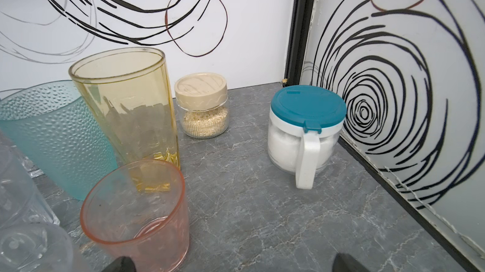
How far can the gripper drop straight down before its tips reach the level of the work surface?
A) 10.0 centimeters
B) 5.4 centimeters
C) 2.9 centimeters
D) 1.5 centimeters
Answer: A)
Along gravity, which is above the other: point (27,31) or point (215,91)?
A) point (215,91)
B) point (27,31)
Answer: B)
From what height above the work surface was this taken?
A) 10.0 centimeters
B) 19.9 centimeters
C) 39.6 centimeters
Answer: B)
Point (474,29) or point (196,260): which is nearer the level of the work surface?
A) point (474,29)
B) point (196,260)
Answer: B)
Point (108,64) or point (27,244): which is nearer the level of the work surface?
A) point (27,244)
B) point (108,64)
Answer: A)
